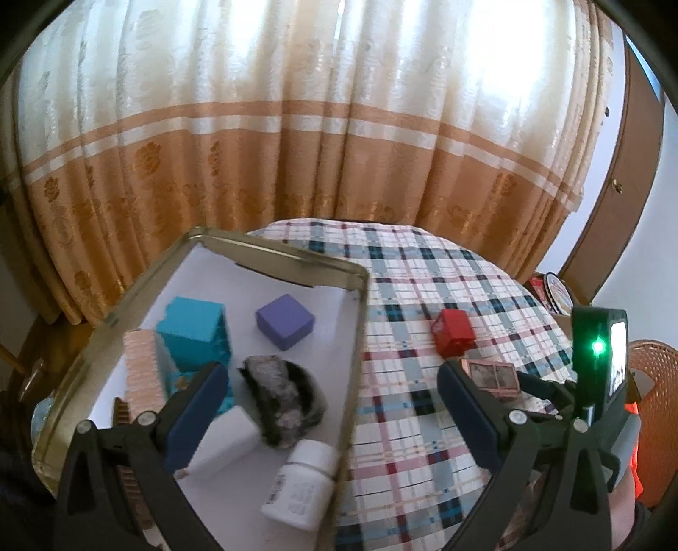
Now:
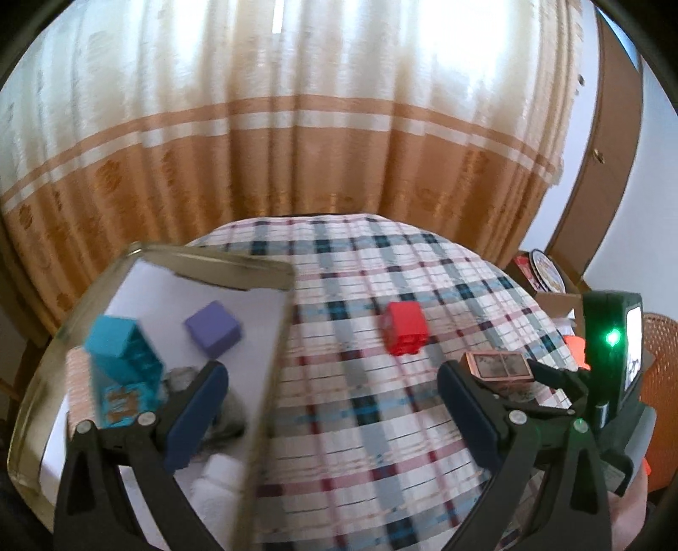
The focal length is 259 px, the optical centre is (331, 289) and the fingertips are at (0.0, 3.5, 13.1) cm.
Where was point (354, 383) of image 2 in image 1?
[412, 378]
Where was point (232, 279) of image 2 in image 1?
[297, 275]
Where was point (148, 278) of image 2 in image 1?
[209, 265]
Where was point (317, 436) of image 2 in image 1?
[383, 424]
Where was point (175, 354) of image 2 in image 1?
[243, 343]
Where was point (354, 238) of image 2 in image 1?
[402, 248]
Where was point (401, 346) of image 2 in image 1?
[451, 348]
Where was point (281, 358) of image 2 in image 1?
[359, 353]
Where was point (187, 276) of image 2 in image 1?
[248, 267]
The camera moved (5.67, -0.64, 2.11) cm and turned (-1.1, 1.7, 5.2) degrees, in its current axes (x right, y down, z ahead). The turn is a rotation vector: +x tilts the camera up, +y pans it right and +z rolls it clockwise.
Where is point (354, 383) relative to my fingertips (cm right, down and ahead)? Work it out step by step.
Match in image 1: (412, 378)
Lens distortion: too large to triangulate
Depth by eye ≈ 20.6 cm
Right of the camera ≈ 1.9 cm
Down from the camera ≈ 7.8 cm
Offset = (right, down, depth) - fingertips = (1.9, 7.8, 20.6) - (0.0, 3.5, 13.1) = (1.9, 4.3, 7.5) cm
If I closed now, would that point be between the fingertips? no
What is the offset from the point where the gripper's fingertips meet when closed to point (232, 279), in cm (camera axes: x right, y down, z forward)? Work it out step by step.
Match in image 1: (297, 275)
Lens distortion: too large to triangulate
Depth by eye ≈ 24.9 cm
Right of the camera ≈ -10.1 cm
Down from the camera ≈ -1.0 cm
Offset = (right, down, depth) - fingertips = (-10.1, -1.0, 24.9) - (0.0, 3.5, 13.1) = (-10.1, -4.5, 11.8) cm
If I closed now, would that point be between the fingertips? no
